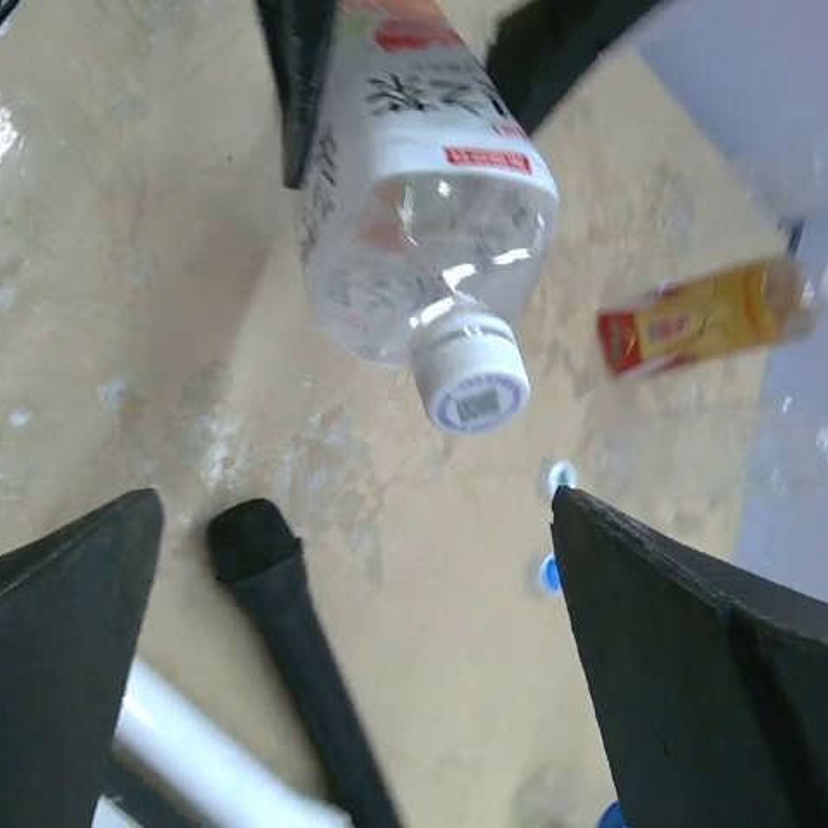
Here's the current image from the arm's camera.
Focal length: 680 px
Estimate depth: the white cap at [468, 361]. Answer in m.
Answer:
0.181 m
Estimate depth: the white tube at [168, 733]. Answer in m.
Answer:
0.319 m
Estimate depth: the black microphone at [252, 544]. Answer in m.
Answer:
0.341 m
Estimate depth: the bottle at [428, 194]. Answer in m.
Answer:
0.194 m
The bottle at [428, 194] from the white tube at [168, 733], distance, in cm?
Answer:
27.0 cm
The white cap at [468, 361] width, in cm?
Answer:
2.9 cm
